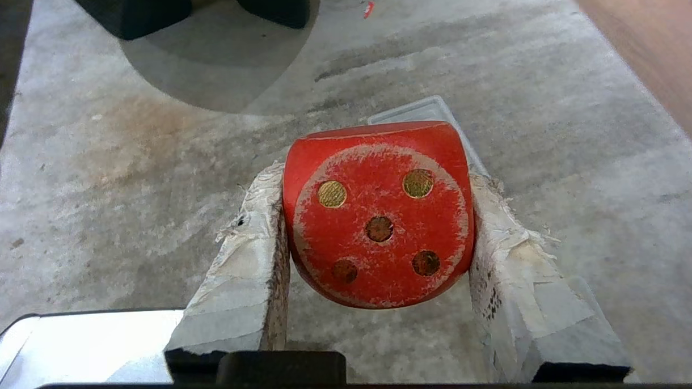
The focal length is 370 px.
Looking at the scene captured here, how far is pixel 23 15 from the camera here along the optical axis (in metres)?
1.142

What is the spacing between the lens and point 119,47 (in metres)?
1.037

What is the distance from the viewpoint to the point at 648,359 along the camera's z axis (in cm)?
59.3

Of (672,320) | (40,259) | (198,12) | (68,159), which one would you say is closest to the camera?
(672,320)

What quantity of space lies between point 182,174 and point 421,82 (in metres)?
0.596

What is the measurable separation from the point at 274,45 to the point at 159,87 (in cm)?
31.9

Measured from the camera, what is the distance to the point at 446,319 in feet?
2.118

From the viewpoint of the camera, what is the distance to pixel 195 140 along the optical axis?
0.864 m

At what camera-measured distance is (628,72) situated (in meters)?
0.842

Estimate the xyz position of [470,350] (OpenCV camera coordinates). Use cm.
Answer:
(21.2, 26.6, 62.0)

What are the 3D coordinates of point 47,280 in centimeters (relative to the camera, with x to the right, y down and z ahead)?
(-61.7, 17.8, 74.7)

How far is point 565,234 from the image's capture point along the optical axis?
0.690 meters

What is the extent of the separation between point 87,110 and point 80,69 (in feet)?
0.544

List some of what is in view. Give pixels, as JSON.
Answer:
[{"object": "red die", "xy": [376, 220]}]

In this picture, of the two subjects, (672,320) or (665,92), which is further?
(665,92)

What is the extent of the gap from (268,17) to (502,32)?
2.061 feet

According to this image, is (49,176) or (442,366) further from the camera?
(49,176)

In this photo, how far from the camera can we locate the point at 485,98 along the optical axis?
0.842 metres
